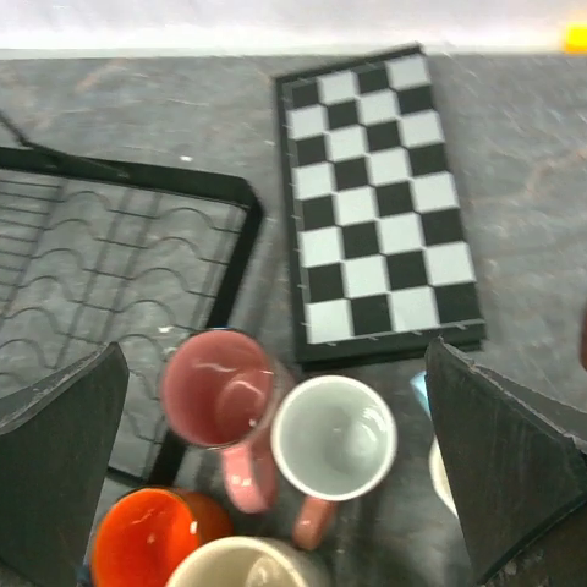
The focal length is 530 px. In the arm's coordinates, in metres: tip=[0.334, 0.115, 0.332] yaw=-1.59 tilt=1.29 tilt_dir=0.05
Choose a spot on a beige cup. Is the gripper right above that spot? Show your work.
Beige cup: pixel (241, 561)
Going straight down, the gripper lands at: (368, 457)
Error right in the image ≈ -0.080 m
Error up in the image ≈ -0.071 m
Image right, in the arm's axes = (cos(yaw), sin(yaw)) = (cos(-1.59), sin(-1.59)) = (-0.019, -1.000)
Image up, in the arm's axes = (-sin(yaw), cos(yaw)) = (1.000, -0.019)
Move = error right · image right + error up · image up = -0.080 · (-0.019, -1.000) + (-0.071) · (1.000, -0.019) = (-0.069, 0.081) m
Target = tip + move = (0.334, 0.115) + (-0.069, 0.081) = (0.265, 0.196) m
Length of the move = √((-0.069)² + 0.081²) = 0.106 m
Lined up (within 0.02 m)? 0.106 ≥ 0.02, so no
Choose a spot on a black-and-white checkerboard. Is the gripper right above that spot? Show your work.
Black-and-white checkerboard: pixel (380, 265)
Going straight down, the gripper lands at: (368, 457)
Error right in the image ≈ 0.023 m
Error up in the image ≈ 0.158 m
Image right, in the arm's axes = (cos(yaw), sin(yaw)) = (cos(-1.59), sin(-1.59)) = (-0.019, -1.000)
Image up, in the arm's axes = (-sin(yaw), cos(yaw)) = (1.000, -0.019)
Move = error right · image right + error up · image up = 0.023 · (-0.019, -1.000) + 0.158 · (1.000, -0.019) = (0.158, -0.026) m
Target = tip + move = (0.334, 0.115) + (0.158, -0.026) = (0.492, 0.089) m
Length of the move = √(0.158² + (-0.026)²) = 0.160 m
Lined up (within 0.02 m)? 0.160 ≥ 0.02, so no
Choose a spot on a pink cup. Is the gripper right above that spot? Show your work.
Pink cup: pixel (226, 384)
Going straight down, the gripper lands at: (368, 457)
Error right in the image ≈ -0.112 m
Error up in the image ≈ 0.060 m
Image right, in the arm's axes = (cos(yaw), sin(yaw)) = (cos(-1.59), sin(-1.59)) = (-0.019, -1.000)
Image up, in the arm's axes = (-sin(yaw), cos(yaw)) = (1.000, -0.019)
Move = error right · image right + error up · image up = -0.112 · (-0.019, -1.000) + 0.060 · (1.000, -0.019) = (0.062, 0.111) m
Target = tip + move = (0.334, 0.115) + (0.062, 0.111) = (0.396, 0.226) m
Length of the move = √(0.062² + 0.111²) = 0.127 m
Lined up (within 0.02 m)? 0.127 ≥ 0.02, so no
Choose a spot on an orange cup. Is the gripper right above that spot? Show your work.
Orange cup: pixel (162, 522)
Going straight down, the gripper lands at: (368, 457)
Error right in the image ≈ -0.164 m
Error up in the image ≈ -0.048 m
Image right, in the arm's axes = (cos(yaw), sin(yaw)) = (cos(-1.59), sin(-1.59)) = (-0.019, -1.000)
Image up, in the arm's axes = (-sin(yaw), cos(yaw)) = (1.000, -0.019)
Move = error right · image right + error up · image up = -0.164 · (-0.019, -1.000) + (-0.048) · (1.000, -0.019) = (-0.045, 0.165) m
Target = tip + move = (0.334, 0.115) + (-0.045, 0.165) = (0.289, 0.280) m
Length of the move = √((-0.045)² + 0.165²) = 0.171 m
Lined up (within 0.02 m)? 0.171 ≥ 0.02, so no
